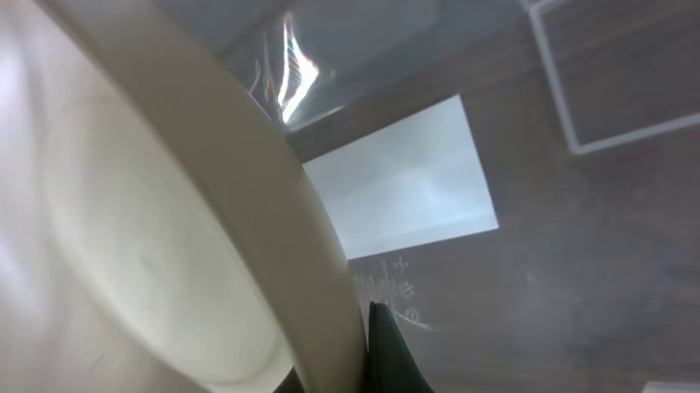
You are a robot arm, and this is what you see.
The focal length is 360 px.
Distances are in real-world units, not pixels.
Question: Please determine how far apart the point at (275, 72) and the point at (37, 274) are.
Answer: 18.9 cm.

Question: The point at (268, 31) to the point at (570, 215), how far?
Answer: 23.6 cm.

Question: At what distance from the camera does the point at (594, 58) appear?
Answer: 15.4 cm.

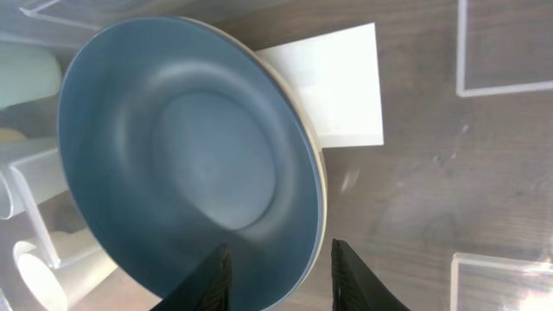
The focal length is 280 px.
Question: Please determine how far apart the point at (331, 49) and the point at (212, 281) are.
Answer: 15.0 cm.

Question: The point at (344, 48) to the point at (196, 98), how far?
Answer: 11.2 cm.

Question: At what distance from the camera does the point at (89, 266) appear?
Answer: 29.6 cm.

